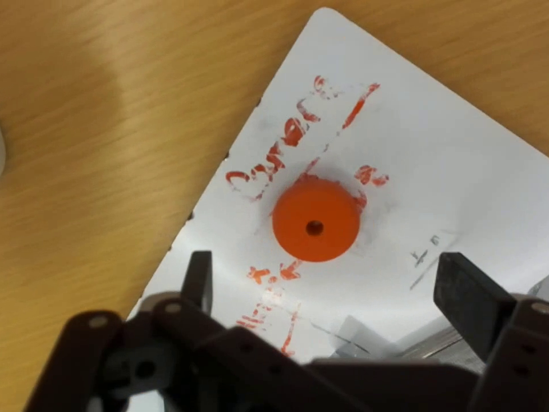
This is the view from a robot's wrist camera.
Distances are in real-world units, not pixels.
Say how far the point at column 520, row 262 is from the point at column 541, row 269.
Straight line: 10 mm.
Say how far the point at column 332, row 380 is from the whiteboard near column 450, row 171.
Straight line: 119 mm.
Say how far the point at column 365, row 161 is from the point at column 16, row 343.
Straight line: 234 mm.
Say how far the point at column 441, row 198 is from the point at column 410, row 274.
Straight line: 40 mm.
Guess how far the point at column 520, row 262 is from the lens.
Roughly 193 mm.
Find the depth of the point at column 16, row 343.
The point at column 16, row 343 sits about 249 mm away.
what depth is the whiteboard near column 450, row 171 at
It's 178 mm away.
